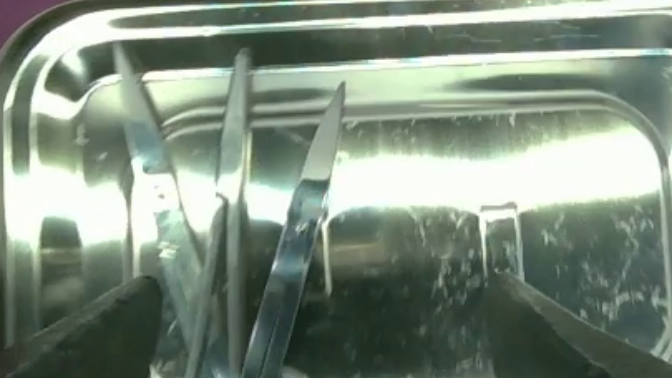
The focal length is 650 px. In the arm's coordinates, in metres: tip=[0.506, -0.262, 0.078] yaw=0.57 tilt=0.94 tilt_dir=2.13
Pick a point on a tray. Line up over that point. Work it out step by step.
Tray: pixel (589, 138)
Where the gripper would land: (327, 273)
Offset right in the picture ≈ 0.082 m
Offset up in the picture ≈ 0.041 m
Picture right, in the arm's axes = (cos(yaw), sin(yaw)) = (cos(0.57), sin(0.57)) = (0.842, 0.540)
Picture up, in the arm's axes = (-sin(yaw), cos(yaw)) = (-0.540, 0.842)
Move = offset right × picture right + offset up × picture up = 0.082 × (0.842, 0.540) + 0.041 × (-0.540, 0.842) = (0.047, 0.079) m
Target = tip + move = (0.506, -0.262) + (0.047, 0.079) = (0.553, -0.183) m
Length of the move = √(0.047² + 0.079²) = 0.092 m
Lined up to begin with (within 0.02 m)? 0.092 ≥ 0.02, so no
